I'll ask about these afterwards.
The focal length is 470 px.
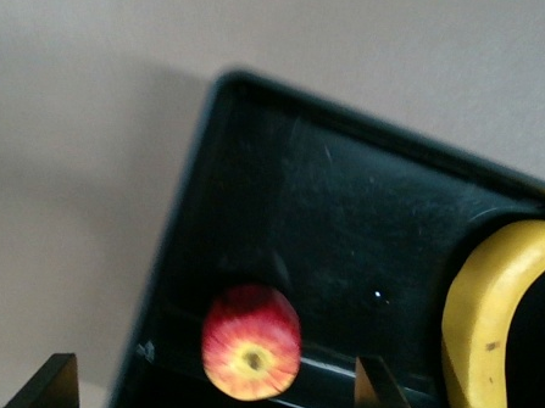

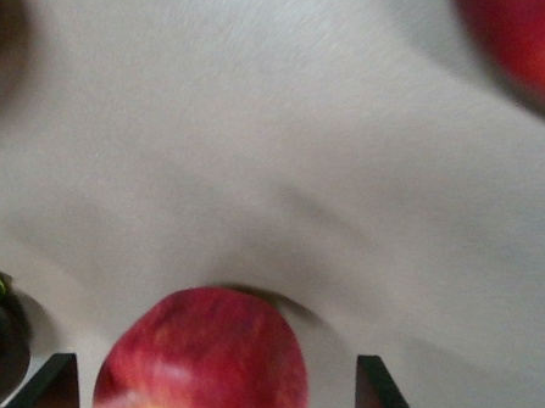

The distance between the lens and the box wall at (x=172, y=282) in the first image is 0.35 m.
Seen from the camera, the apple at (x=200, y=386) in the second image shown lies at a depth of 0.13 m.
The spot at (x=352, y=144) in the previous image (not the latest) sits 0.33 m from the camera.
